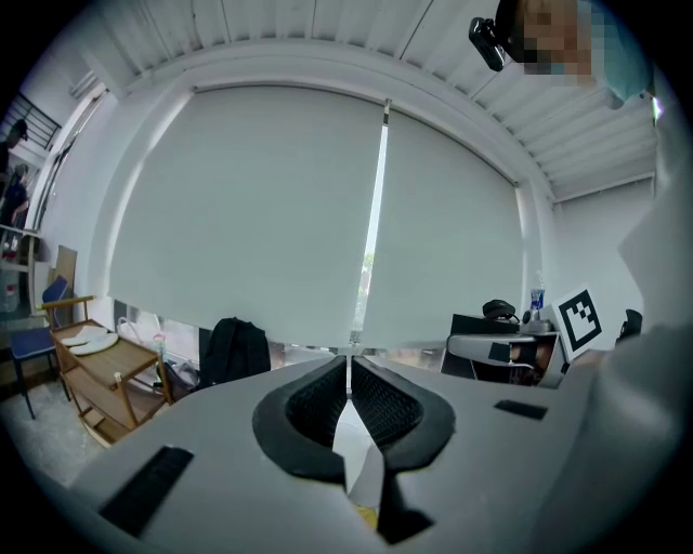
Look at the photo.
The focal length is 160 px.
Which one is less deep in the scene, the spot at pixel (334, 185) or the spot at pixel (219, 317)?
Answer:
the spot at pixel (219, 317)
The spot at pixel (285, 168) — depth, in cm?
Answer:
77.7 centimeters
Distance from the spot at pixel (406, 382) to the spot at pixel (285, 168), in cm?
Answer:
103.5 centimeters
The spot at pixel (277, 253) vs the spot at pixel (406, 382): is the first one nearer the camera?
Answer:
no
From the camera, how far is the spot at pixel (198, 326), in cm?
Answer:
65.8 centimeters
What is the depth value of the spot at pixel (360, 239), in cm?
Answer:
86.4 centimeters
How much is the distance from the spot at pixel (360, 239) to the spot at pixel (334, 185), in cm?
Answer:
34.1 centimeters
